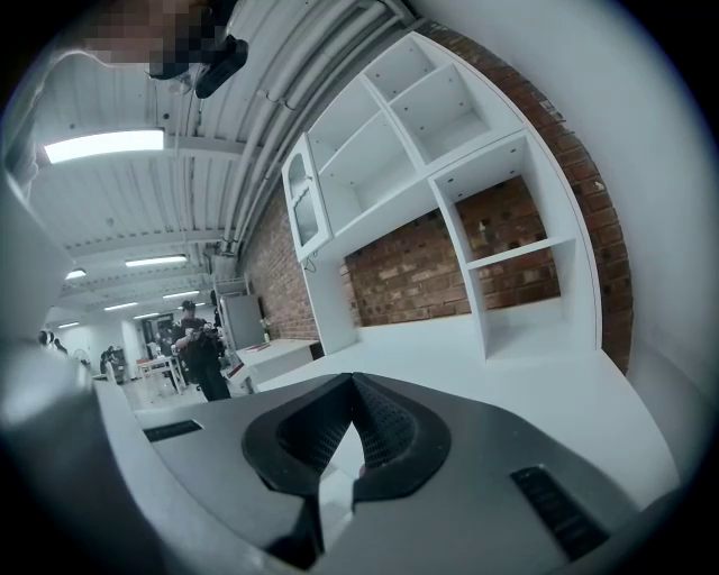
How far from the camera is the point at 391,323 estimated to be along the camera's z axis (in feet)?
2.87

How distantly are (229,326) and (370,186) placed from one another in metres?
2.38

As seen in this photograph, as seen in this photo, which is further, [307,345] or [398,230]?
[307,345]

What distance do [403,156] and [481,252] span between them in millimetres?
517

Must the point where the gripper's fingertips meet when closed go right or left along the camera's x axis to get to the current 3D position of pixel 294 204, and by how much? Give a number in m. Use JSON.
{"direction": "left", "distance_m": 0.322}

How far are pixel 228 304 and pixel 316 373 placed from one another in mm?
2141

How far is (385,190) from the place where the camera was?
0.71m

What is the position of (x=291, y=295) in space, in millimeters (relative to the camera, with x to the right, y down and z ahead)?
(-670, 66, 1634)

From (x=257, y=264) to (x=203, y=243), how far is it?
1493 mm

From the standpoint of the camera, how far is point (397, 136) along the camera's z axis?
52.2 cm

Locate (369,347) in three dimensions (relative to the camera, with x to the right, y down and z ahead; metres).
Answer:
(0.052, 0.282, 0.791)

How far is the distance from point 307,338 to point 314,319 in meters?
0.27

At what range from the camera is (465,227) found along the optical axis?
571 millimetres

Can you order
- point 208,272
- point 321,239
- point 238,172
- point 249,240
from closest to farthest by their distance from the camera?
point 321,239 < point 238,172 < point 249,240 < point 208,272

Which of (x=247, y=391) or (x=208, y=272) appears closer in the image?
(x=247, y=391)

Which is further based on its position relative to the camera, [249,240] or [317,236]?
[249,240]

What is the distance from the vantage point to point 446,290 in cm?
66.5

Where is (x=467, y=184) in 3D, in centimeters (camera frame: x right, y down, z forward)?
(32.6, -31.2, 40.5)

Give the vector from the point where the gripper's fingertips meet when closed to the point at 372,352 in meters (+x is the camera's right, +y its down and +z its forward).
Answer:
(0.069, 0.221, 0.604)

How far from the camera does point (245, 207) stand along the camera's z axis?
1724 mm

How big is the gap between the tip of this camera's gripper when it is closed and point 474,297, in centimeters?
36.7

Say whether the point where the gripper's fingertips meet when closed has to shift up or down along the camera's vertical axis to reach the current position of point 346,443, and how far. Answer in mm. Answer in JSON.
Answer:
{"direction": "down", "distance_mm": 220}

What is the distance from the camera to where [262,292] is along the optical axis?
2.30 metres

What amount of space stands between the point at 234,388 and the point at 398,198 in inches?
130.38

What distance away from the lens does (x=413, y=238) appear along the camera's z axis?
727 mm

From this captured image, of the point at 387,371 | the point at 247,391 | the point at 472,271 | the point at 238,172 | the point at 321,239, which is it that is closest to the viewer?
the point at 472,271

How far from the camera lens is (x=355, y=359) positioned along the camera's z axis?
667mm
